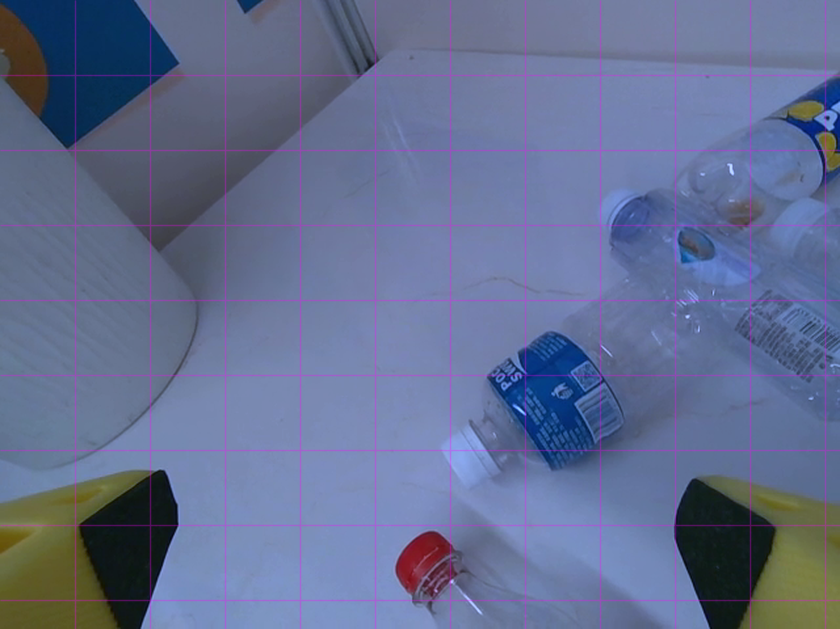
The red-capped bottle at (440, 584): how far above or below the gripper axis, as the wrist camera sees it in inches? down by 6.0
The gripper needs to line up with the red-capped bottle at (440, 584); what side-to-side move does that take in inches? right by 0.3
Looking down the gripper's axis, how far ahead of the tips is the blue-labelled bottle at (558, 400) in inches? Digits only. 5.4
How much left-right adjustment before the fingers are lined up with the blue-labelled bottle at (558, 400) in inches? right by 2.6
